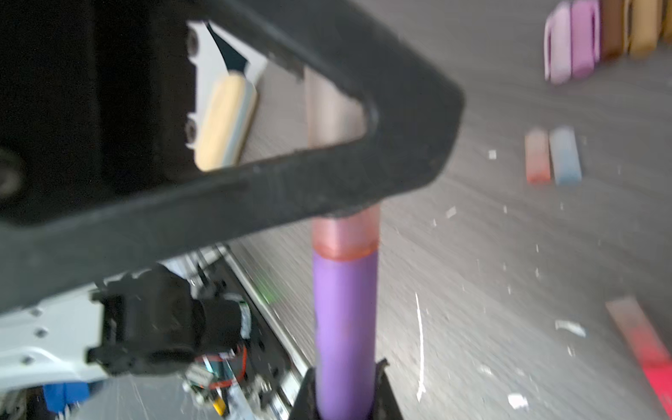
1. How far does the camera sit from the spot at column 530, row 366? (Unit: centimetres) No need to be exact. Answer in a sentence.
In camera coordinates, the spot at column 530, row 366 has a depth of 20 cm.
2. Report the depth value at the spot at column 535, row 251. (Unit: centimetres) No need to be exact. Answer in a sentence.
Seen from the camera, the spot at column 535, row 251 lies at a depth of 21 cm.
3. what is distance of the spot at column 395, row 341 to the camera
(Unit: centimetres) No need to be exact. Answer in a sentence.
In this image, the depth of the spot at column 395, row 341 is roughly 26 cm.
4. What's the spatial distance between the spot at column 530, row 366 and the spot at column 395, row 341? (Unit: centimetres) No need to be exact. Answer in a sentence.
The actual distance between the spot at column 530, row 366 and the spot at column 395, row 341 is close to 10 cm.
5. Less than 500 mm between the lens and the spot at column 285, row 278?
Yes
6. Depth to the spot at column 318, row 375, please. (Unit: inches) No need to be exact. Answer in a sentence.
The spot at column 318, row 375 sits 3 in from the camera.
